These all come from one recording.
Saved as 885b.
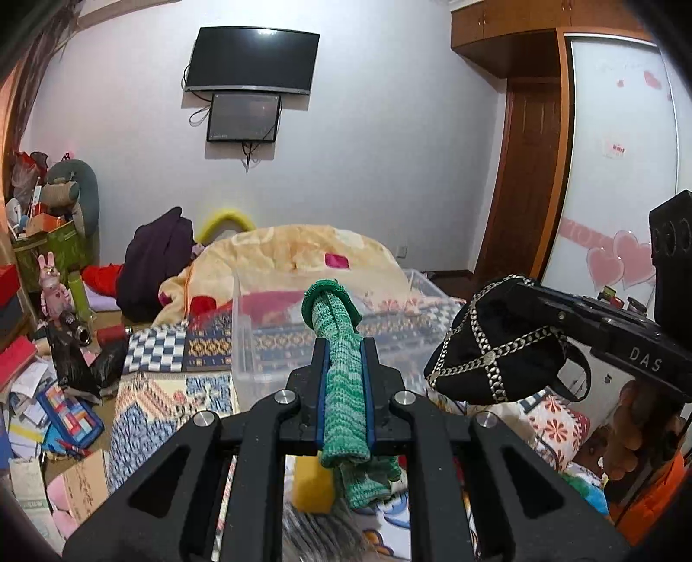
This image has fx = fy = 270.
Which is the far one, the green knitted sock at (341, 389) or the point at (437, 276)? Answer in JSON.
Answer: {"estimate": "point at (437, 276)"}
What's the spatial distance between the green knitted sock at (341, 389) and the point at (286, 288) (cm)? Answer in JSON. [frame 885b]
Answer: {"estimate_cm": 26.2}
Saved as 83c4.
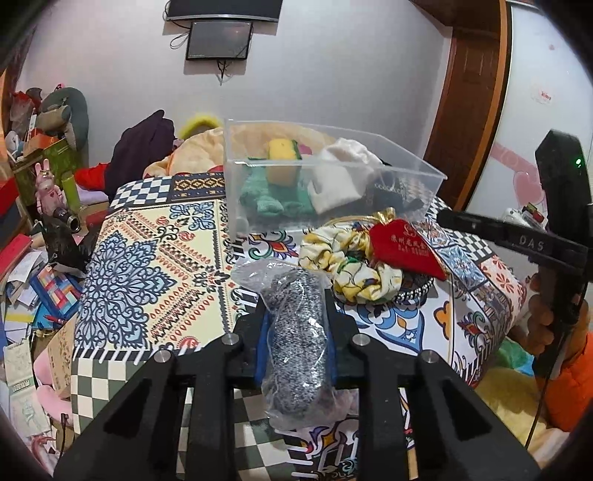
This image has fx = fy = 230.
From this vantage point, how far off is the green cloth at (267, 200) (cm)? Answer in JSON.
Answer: {"estimate_cm": 18.9}
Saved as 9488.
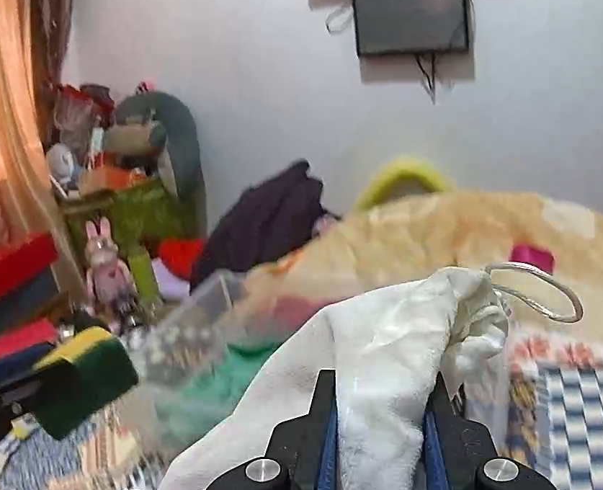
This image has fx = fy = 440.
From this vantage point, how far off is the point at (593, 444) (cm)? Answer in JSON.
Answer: {"estimate_cm": 23.2}
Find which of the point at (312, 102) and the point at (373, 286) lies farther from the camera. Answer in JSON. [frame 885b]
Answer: {"estimate": "point at (312, 102)"}
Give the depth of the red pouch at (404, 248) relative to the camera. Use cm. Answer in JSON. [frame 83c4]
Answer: {"estimate_cm": 18.3}
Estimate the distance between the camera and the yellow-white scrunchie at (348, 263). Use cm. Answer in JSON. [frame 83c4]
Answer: {"estimate_cm": 17.1}
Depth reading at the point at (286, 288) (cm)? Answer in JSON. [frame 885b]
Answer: {"estimate_cm": 33.4}
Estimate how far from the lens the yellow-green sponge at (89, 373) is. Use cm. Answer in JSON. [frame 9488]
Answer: {"estimate_cm": 20.3}
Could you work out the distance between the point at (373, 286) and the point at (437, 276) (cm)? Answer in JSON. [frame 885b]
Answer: {"estimate_cm": 214.2}
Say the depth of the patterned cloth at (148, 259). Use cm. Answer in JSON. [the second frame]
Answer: {"estimate_cm": 16.9}
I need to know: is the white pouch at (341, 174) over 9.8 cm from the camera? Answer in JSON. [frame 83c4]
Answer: {"estimate": true}
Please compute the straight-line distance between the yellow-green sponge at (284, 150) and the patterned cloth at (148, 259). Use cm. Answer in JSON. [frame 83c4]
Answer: {"estimate_cm": 16.2}
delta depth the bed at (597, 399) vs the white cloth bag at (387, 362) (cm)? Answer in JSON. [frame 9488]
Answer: {"estimate_cm": 15.7}
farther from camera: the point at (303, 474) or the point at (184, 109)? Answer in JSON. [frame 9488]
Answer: {"estimate": "point at (184, 109)"}
